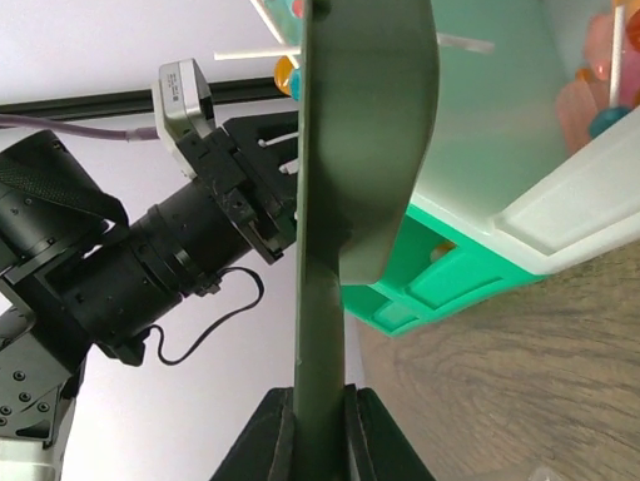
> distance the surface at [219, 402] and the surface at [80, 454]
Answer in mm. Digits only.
222
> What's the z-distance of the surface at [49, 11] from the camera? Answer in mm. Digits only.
547
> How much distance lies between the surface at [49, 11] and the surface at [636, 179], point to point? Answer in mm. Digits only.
630
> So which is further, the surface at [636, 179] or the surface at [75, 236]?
surface at [75, 236]
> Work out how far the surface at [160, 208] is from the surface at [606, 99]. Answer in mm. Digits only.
232
